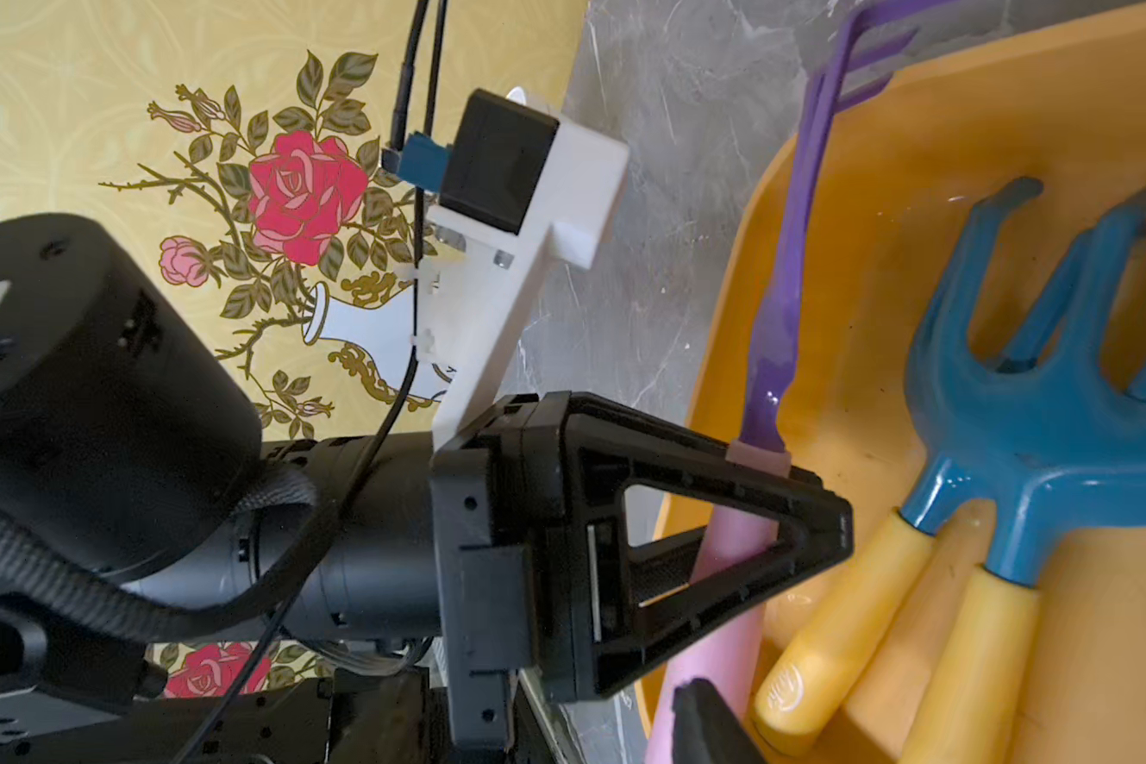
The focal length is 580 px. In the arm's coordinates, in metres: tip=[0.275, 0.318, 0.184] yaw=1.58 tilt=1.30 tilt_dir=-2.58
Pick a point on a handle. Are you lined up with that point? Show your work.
Handle: at (807, 685)
Where the gripper would land if lowered straight down: (1082, 716)
Error right in the picture ≈ -0.076 m
Error up in the picture ≈ 0.010 m
Picture right, in the arm's axes = (cos(yaw), sin(yaw)) = (cos(1.58), sin(1.58)) = (-0.009, 1.000)
Picture up, in the arm's axes = (-sin(yaw), cos(yaw)) = (-1.000, -0.009)
Move = error right * picture right + error up * picture up = -0.076 * (-0.009, 1.000) + 0.010 * (-1.000, -0.009) = (-0.009, -0.076) m
New position = tip + move = (0.275, 0.318) + (-0.009, -0.076) = (0.266, 0.242) m
Distance to move = sqrt((-0.009)^2 + (-0.076)^2) = 0.077 m
Lined up (within 0.02 m)? 0.077 >= 0.02, so no
